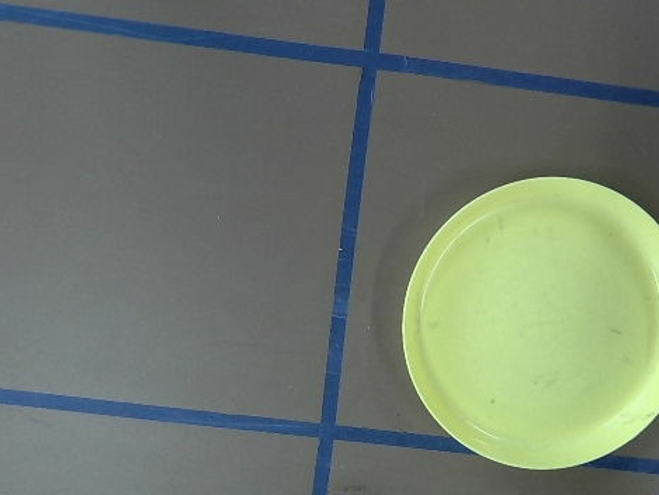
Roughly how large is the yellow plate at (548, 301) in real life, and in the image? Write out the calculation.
Physical size ≈ 18.6 cm
Edges: (443, 426), (651, 217)
Size in pixels = sqrt((651 - 443)^2 + (426 - 217)^2) = 295 px
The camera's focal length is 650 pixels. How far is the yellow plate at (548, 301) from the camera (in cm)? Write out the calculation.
Distance from the camera = focal length * physical size / size in pixels = 650 * 18.6 / 295 = 41.0 cm
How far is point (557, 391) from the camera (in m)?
0.431
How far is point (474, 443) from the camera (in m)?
0.423
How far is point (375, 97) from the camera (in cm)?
40.8
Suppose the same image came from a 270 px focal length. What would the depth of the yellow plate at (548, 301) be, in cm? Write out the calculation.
Distance from the camera = focal length * physical size / size in pixels = 270 * 18.6 / 295 = 17.0 cm
